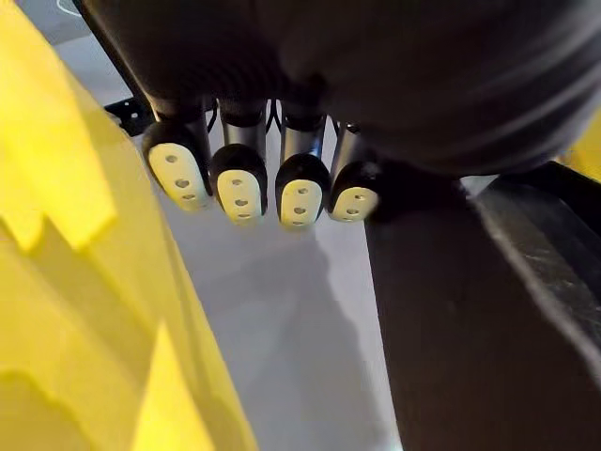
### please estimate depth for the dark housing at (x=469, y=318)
3.5 inches

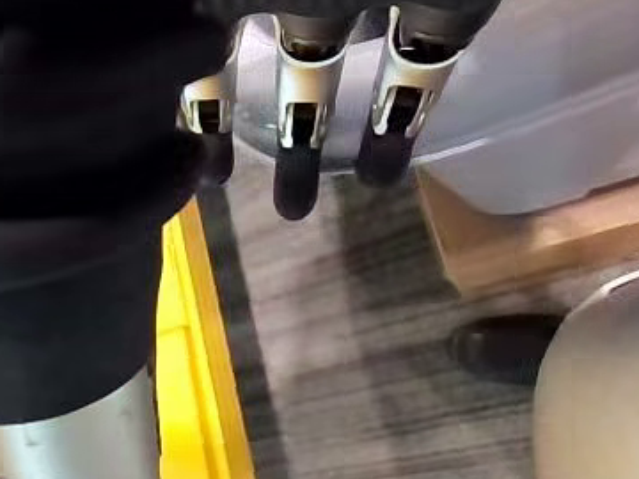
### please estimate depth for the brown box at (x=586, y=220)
17.9 inches

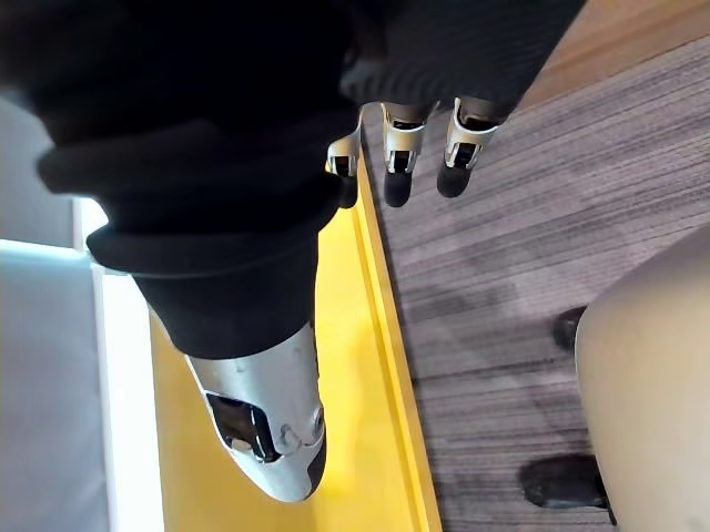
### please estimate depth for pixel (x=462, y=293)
23.0 inches

